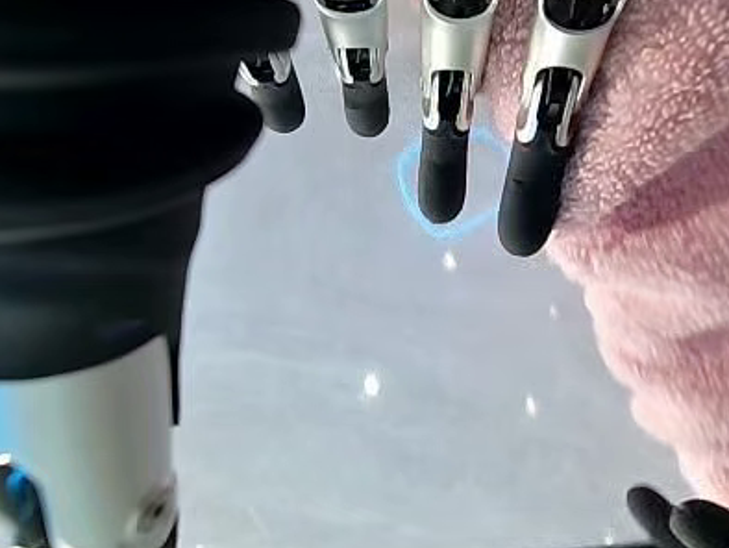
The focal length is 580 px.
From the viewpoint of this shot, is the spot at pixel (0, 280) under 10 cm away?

yes

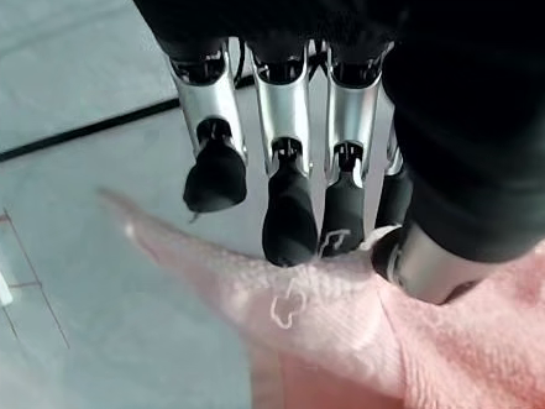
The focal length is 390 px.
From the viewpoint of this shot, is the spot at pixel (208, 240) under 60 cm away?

yes

